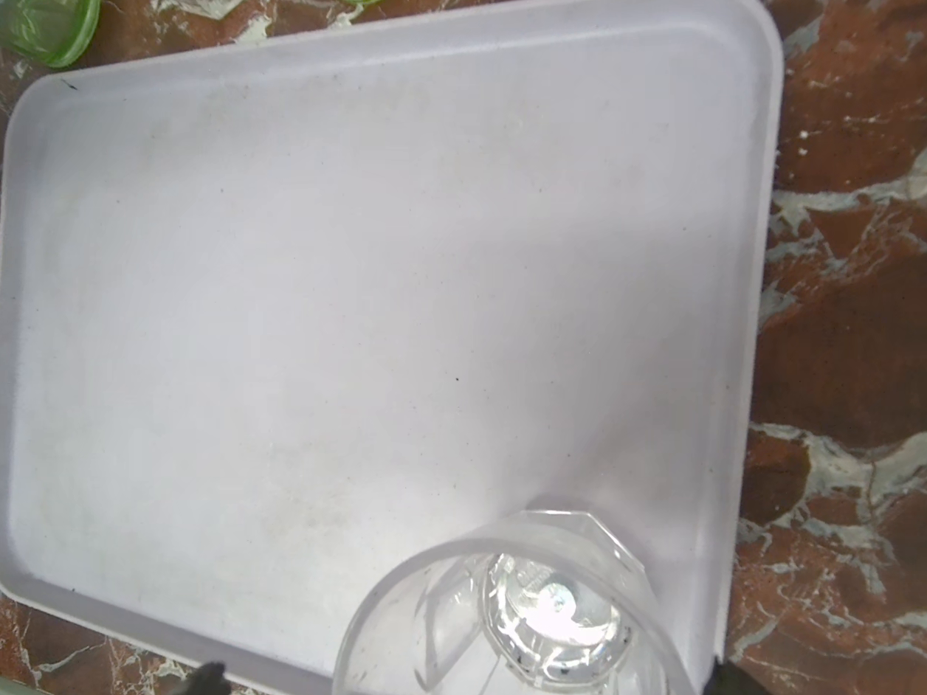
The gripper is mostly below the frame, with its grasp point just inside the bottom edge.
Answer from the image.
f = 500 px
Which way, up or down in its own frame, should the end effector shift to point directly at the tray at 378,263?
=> up
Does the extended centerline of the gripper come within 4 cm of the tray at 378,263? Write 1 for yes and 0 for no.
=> 0
